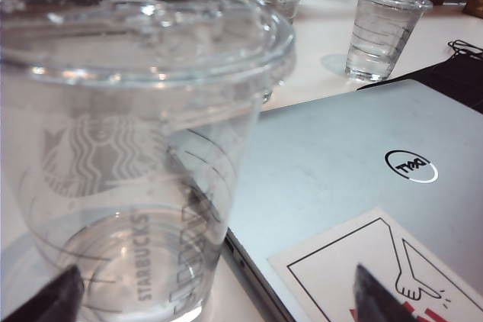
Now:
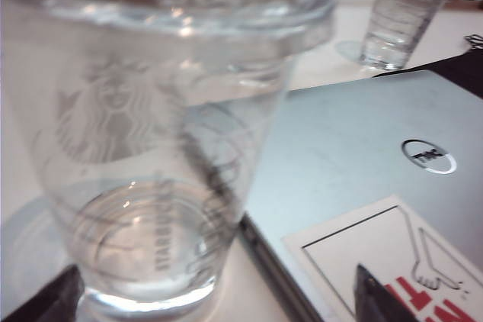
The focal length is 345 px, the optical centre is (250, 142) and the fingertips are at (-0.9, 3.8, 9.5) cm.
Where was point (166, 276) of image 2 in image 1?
[150, 305]
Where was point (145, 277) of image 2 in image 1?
[127, 307]
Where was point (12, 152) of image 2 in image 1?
out of view
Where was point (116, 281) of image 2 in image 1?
[103, 312]
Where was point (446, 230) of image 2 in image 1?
[428, 239]
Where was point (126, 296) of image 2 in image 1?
out of view
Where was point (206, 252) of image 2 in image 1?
[189, 279]
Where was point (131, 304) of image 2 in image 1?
out of view
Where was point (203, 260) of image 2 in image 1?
[185, 287]
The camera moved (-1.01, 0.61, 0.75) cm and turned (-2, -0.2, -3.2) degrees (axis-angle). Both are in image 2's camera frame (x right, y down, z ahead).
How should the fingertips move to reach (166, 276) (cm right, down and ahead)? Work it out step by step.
Same point in image 1: (150, 305)
Lens distortion: small
Corrected for the turn = (150, 305) rotated by (2, 0.2, 3.2) degrees = (144, 285)
Shift in x = 144 - 166 = -22 px
Pixels from centre = 144 - 250 = -106 px
Depth = (focal length × move right - pixels from centre × move ahead) / shift = (345 × (-1.01) - (-106) × 0.75) / (-22) = (-348.45 - (-79.5)) / (-22) = -268.95 / (-22) = 12.2 cm
Right of the camera = (x - centre x) × depth / focal length = (166 - 250) × 12.2 / 345 = -3.0 cm
Down from the camera = (y - centre y) × depth / focal length = (276 - 142) × 12.2 / 345 = 4.7 cm
Offset = (right, down, depth) - fingertips = (-3.0, 4.7, 12.2) - (-0.9, 3.8, 9.5) = (-2.1, 0.9, 2.7) cm
Between the fingers? no
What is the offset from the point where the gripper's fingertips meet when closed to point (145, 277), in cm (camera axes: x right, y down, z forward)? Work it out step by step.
Same point in image 1: (127, 307)
Lens distortion: small
Corrected for the turn = (127, 307) rotated by (2, 0.2, 3.2) degrees = (122, 285)
Shift in x = 122 - 145 = -23 px
Pixels from centre = 122 - 250 = -128 px
Depth = (focal length × move right - pixels from centre × move ahead) / shift = (345 × (-1.01) - (-128) × 0.75) / (-23) = (-348.45 - (-96)) / (-23) = -252.45 / (-23) = 11.0 cm
Right of the camera = (x - centre x) × depth / focal length = (145 - 250) × 11.0 / 345 = -3.3 cm
Down from the camera = (y - centre y) × depth / focal length = (277 - 142) × 11.0 / 345 = 4.3 cm
Offset = (right, down, depth) - fingertips = (-3.3, 4.3, 11.0) - (-0.9, 3.8, 9.5) = (-2.4, 0.5, 1.5) cm
Between the fingers? maybe
